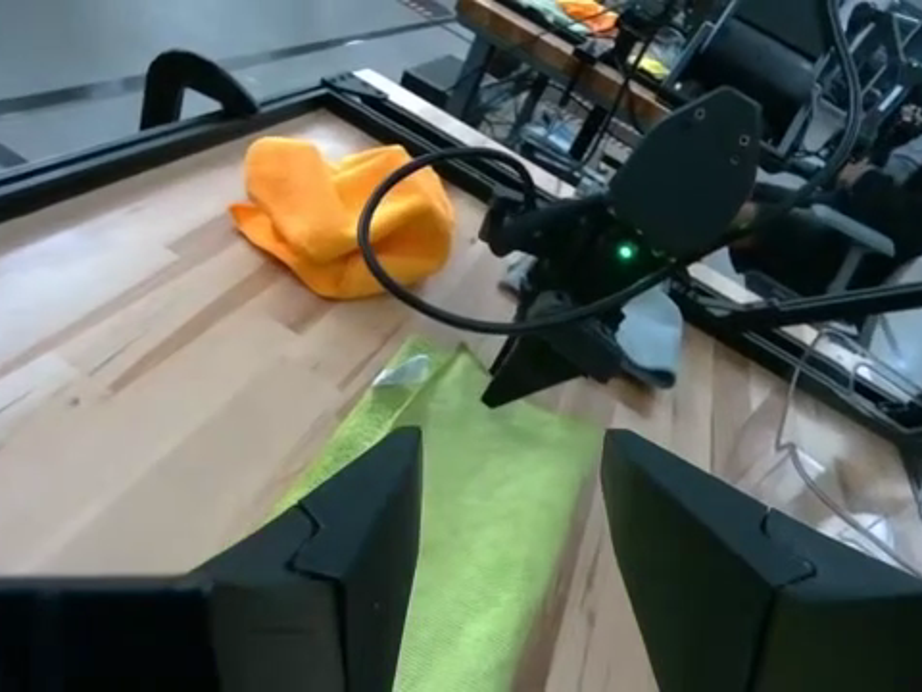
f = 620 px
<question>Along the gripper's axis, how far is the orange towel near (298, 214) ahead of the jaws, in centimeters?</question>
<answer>35.5 cm</answer>
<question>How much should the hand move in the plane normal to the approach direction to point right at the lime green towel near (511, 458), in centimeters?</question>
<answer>1.9 cm to the right; 15.2 cm down</answer>
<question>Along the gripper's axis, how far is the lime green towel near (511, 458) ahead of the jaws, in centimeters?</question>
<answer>26.7 cm</answer>
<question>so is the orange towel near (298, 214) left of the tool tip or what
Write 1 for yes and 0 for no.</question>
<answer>1</answer>
